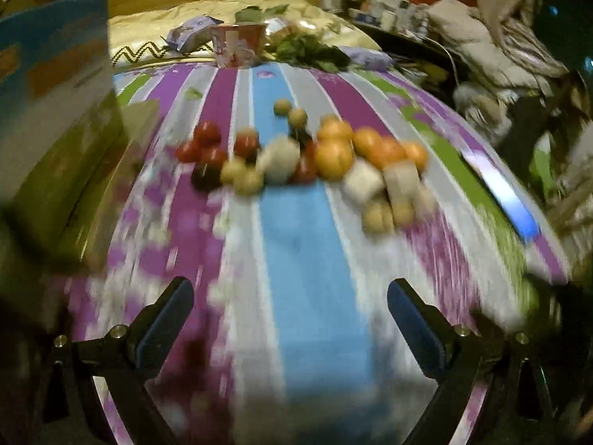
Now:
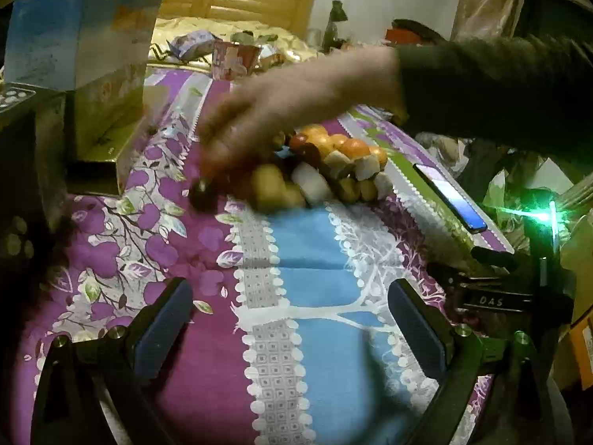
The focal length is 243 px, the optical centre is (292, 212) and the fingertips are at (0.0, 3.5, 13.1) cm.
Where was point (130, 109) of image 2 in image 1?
[108, 149]
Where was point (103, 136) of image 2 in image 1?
[74, 211]
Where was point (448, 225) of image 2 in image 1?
[498, 240]
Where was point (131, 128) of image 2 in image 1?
[104, 186]
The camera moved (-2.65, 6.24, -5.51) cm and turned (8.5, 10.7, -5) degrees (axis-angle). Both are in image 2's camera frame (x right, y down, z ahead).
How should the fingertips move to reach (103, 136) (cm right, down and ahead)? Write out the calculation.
In image 1: (74, 211)
Lens distortion: too large to triangulate
Estimated depth ≈ 15.0 cm
Right of the camera ≈ -15.8 cm
Down from the camera ≈ -6.3 cm
Offset = (right, down, depth) - fingertips = (-15.8, -6.3, 15.0) - (0.0, 3.5, 13.1) = (-15.8, -9.8, 1.9) cm
Between the fingers? no
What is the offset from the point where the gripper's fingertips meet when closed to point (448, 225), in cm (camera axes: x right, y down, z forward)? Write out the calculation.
In image 1: (498, 240)
Lens distortion: too large to triangulate
Estimated depth ≈ 27.2 cm
Right of the camera ≈ 20.4 cm
Down from the camera ≈ 1.7 cm
Offset = (right, down, depth) - fingertips = (20.4, 1.7, 27.2) - (0.0, 3.5, 13.1) = (20.4, -1.8, 14.1) cm
Between the fingers? no
